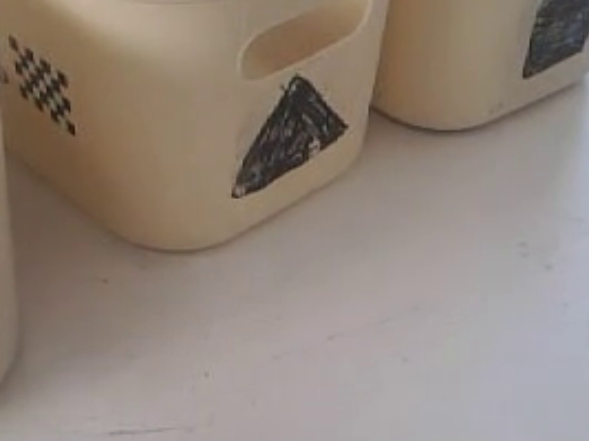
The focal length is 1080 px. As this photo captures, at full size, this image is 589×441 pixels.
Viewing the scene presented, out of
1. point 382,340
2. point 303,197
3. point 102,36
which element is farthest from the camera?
point 303,197

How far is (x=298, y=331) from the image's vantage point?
48.8 centimetres

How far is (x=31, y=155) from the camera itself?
550 mm

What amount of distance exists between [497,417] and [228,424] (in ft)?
0.364

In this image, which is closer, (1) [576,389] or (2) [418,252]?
(1) [576,389]

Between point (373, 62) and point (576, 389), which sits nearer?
point (576, 389)

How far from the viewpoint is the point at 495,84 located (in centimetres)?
58.7

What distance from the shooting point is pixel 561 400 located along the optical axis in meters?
0.461

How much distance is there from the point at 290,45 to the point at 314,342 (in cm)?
15.9

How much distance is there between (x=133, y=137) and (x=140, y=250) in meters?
0.083

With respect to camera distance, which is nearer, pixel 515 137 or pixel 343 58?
pixel 343 58

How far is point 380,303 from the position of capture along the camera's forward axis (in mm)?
506

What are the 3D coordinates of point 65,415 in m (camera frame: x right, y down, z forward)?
(-0.095, 0.081, 0.444)

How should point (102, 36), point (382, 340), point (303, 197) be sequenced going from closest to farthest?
point (102, 36) → point (382, 340) → point (303, 197)

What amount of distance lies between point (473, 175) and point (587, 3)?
10.8cm

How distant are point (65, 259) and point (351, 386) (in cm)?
15.7

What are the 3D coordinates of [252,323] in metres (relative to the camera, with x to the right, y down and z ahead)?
(-0.019, 0.047, 0.492)

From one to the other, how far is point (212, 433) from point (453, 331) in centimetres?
12.2

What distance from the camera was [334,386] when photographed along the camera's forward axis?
1.516 ft

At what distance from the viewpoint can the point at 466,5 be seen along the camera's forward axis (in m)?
0.543

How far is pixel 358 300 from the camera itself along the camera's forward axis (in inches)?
19.95

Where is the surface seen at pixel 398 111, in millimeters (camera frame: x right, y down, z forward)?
(58, -61, 611)

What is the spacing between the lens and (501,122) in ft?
2.079
